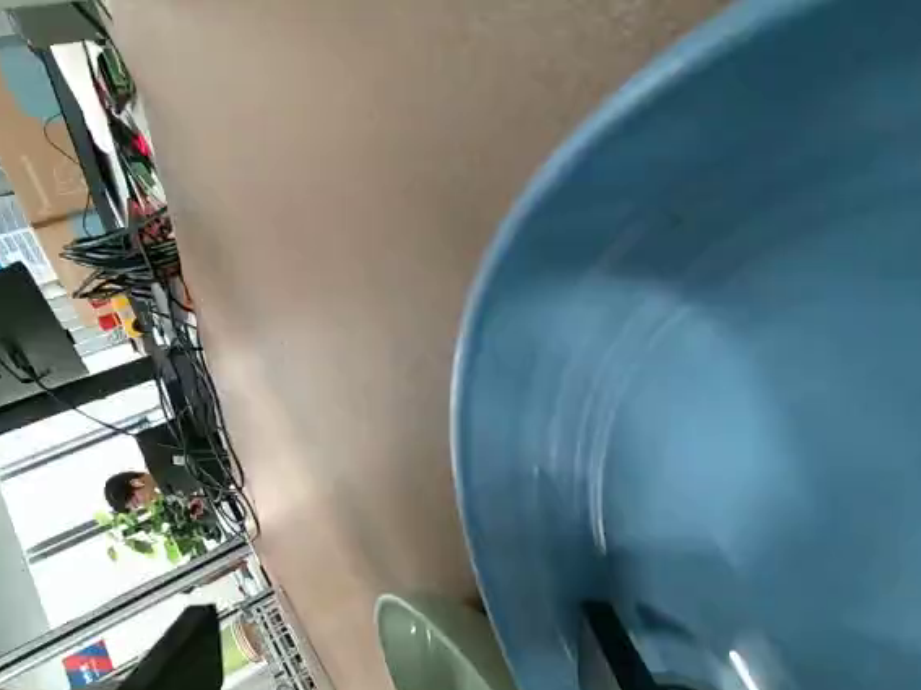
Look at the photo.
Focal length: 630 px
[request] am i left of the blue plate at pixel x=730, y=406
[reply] yep
